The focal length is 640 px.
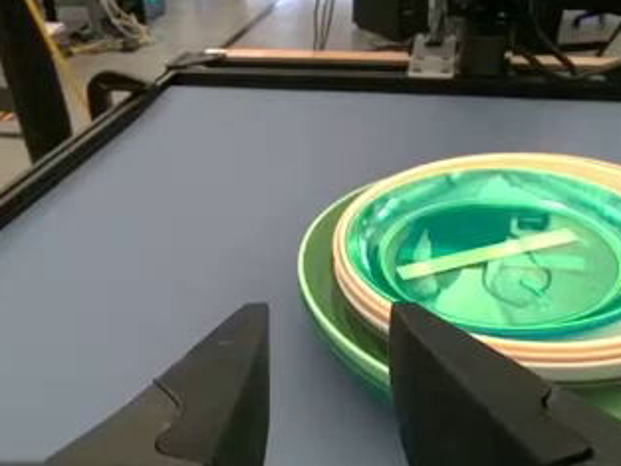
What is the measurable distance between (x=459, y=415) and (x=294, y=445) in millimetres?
240

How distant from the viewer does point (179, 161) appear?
589 mm

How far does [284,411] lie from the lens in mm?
321

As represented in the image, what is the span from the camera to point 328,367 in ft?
1.143

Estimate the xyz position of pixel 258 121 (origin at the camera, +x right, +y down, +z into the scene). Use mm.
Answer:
(-55, -117, 676)

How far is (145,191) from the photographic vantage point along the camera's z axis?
542 mm

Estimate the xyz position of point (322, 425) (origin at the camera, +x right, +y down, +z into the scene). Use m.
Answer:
(0.005, 0.093, 0.313)

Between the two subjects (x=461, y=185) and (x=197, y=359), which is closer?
(x=197, y=359)

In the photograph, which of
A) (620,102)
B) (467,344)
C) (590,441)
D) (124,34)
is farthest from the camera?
(124,34)

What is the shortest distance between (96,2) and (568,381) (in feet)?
15.521

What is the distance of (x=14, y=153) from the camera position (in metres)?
2.850

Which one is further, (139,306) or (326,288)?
(139,306)

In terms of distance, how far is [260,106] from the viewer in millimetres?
720

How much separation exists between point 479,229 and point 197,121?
38.6 centimetres

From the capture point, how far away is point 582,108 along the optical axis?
2.245 ft

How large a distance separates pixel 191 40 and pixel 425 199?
3.893 m

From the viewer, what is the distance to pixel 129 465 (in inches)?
2.24

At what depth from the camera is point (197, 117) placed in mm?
688

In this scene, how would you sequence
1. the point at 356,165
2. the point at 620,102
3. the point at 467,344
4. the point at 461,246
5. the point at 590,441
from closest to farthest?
1. the point at 590,441
2. the point at 467,344
3. the point at 461,246
4. the point at 356,165
5. the point at 620,102

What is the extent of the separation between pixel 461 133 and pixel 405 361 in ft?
1.849

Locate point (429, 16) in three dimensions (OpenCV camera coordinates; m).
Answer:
(0.136, -0.250, 0.749)

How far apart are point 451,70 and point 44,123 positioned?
1.293m

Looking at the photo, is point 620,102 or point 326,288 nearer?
point 326,288
